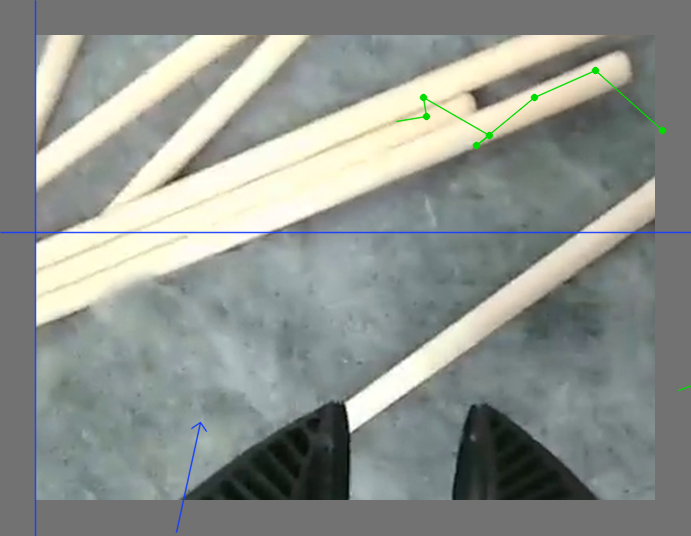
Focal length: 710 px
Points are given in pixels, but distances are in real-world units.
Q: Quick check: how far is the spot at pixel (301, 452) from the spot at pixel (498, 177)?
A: ~6.8 cm.
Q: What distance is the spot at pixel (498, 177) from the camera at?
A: ~14.4 cm.
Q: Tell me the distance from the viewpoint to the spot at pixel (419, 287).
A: ~15.1 cm.
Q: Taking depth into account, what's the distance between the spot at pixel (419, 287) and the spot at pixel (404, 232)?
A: ~1.2 cm.
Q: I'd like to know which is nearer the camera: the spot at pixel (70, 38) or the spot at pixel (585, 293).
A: The spot at pixel (585, 293).
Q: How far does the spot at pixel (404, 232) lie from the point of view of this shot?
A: ~15.1 cm.
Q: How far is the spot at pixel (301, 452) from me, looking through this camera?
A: ~11.8 cm.
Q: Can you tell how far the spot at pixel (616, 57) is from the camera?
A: ~13.2 cm.
